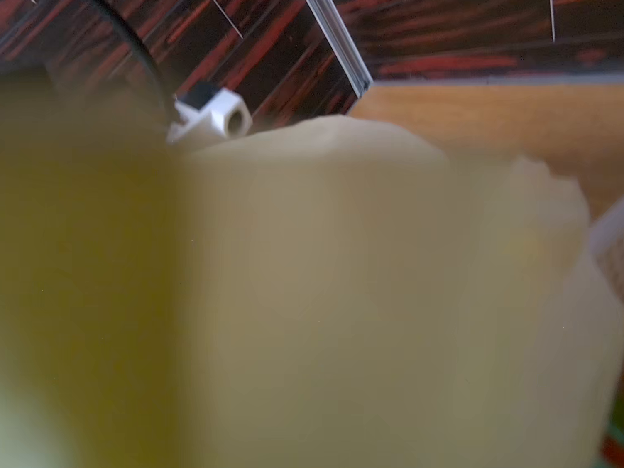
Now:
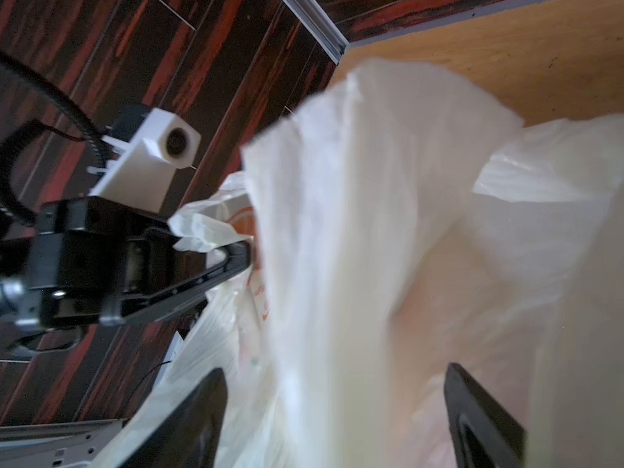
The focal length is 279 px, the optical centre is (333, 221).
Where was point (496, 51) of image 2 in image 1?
[503, 115]
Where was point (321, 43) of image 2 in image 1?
[349, 76]
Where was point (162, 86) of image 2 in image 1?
[202, 77]
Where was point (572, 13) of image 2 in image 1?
[568, 98]
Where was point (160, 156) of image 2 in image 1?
[221, 129]
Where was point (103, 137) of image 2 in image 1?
[175, 102]
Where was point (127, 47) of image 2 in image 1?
[179, 37]
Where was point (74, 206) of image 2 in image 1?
moved
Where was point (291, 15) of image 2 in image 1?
[326, 47]
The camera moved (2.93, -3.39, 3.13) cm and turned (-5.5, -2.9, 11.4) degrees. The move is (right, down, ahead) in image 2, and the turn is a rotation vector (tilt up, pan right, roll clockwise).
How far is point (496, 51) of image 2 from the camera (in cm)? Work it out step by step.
Match in image 1: (503, 115)
Lens distortion: small, but non-square pixels can throw off triangulation
Estimated depth: about 37.3 cm
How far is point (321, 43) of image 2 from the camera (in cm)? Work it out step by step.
Match in image 1: (349, 76)
Lens distortion: small, but non-square pixels can throw off triangulation
Estimated depth: about 69.7 cm
